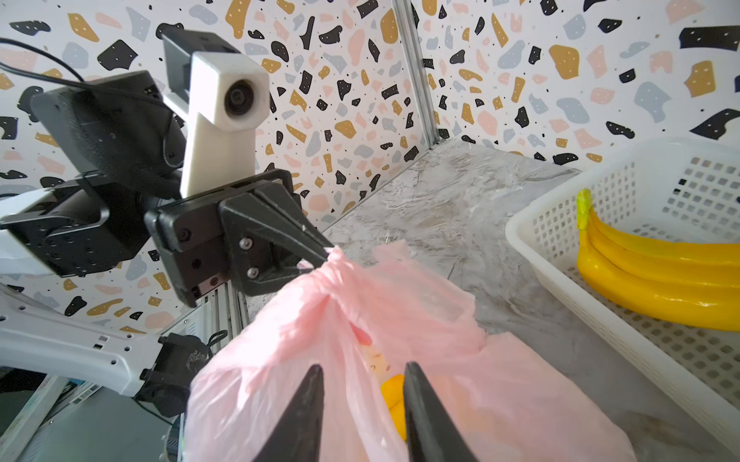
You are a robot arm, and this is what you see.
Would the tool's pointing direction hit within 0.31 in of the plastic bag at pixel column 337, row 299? Nope.
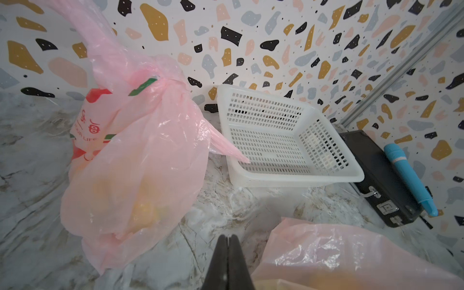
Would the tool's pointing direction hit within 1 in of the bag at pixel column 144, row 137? Nope.
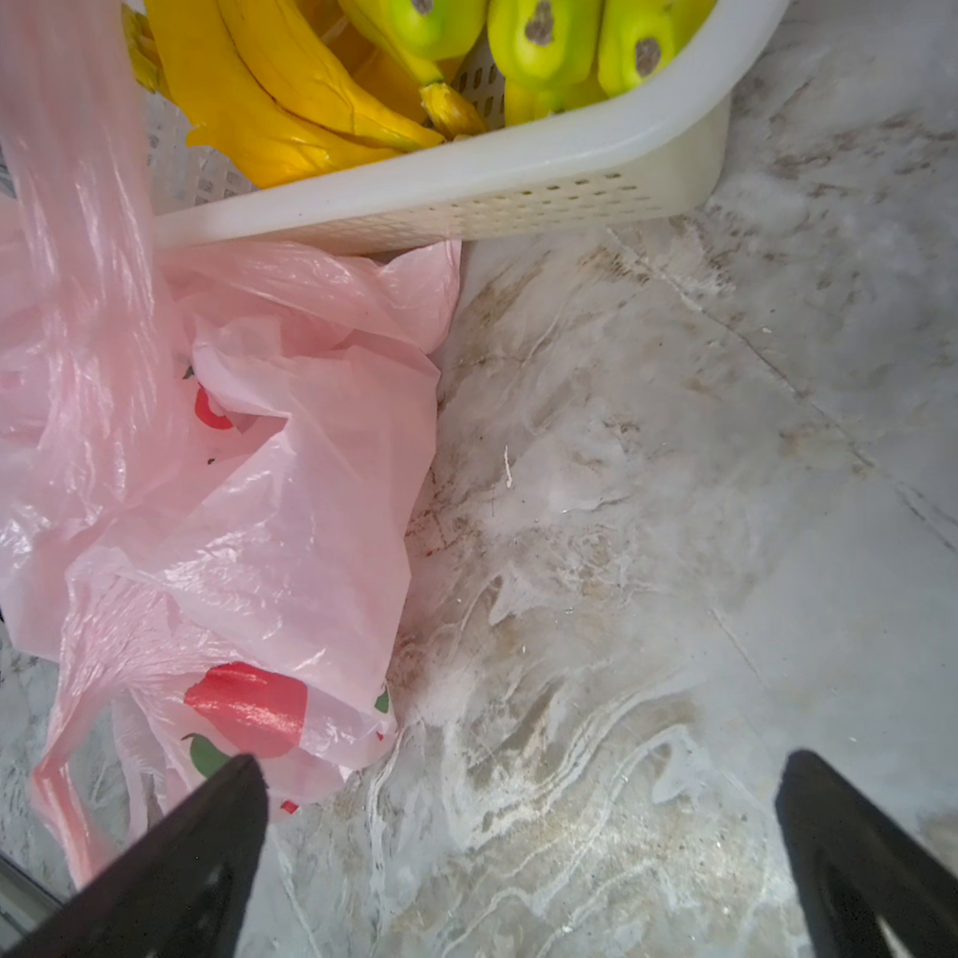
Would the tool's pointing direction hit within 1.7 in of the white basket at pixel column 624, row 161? Nope.
